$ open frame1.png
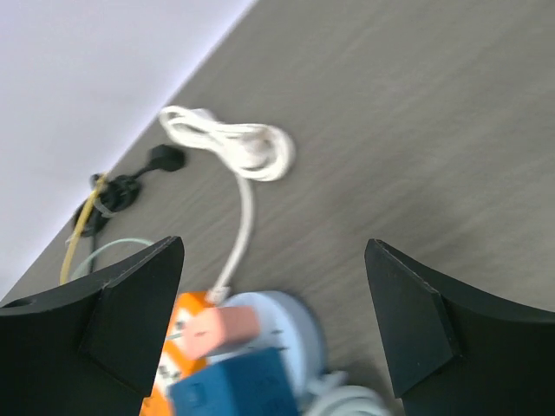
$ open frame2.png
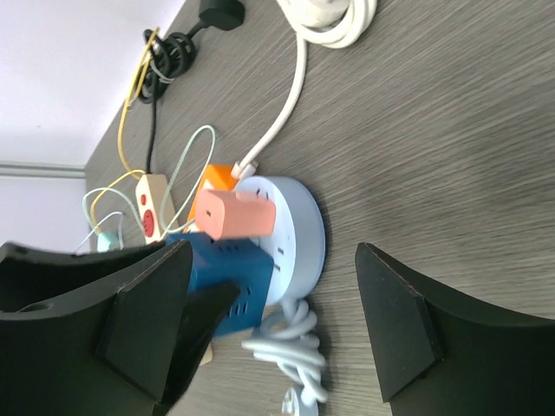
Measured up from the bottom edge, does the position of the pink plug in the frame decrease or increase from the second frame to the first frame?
decrease
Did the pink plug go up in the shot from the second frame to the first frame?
no
